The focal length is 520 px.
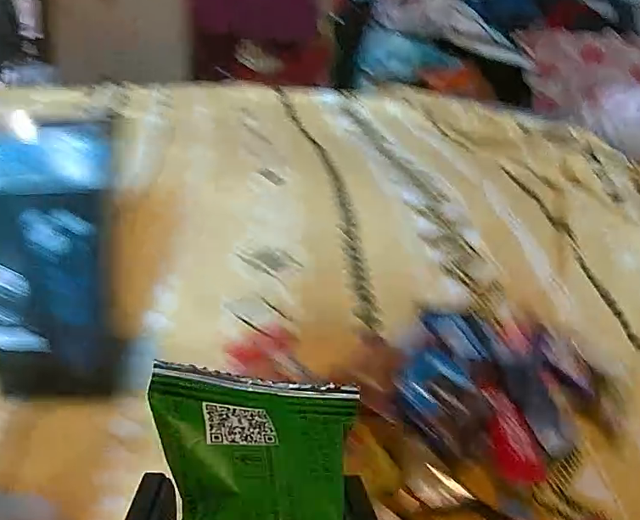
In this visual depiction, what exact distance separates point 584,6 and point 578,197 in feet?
3.01

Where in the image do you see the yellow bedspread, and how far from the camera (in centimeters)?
(303, 198), 65.7 centimeters

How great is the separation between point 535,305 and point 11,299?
0.49 metres

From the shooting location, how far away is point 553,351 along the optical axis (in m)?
0.40

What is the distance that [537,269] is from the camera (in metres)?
0.60

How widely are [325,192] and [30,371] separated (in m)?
0.46

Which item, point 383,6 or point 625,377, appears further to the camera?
point 383,6

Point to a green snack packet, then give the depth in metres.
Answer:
(256, 506), 0.095 metres

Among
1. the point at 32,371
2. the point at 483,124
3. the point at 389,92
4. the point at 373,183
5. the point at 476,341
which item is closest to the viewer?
the point at 32,371

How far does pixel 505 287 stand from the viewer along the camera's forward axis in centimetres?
55.5

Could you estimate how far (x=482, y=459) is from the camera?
30.1 cm

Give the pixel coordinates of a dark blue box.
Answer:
(49,259)

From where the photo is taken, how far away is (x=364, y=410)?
0.34 m

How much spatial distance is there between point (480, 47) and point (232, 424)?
1.56m

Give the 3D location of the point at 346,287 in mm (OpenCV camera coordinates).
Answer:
(26, 26, 499)

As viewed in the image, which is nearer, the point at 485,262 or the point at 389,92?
the point at 485,262

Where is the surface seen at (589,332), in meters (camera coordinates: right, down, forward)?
(0.291, 0.065, 0.505)

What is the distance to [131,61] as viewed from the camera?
1480 mm

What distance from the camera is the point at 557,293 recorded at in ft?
1.85

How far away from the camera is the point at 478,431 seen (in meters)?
0.31
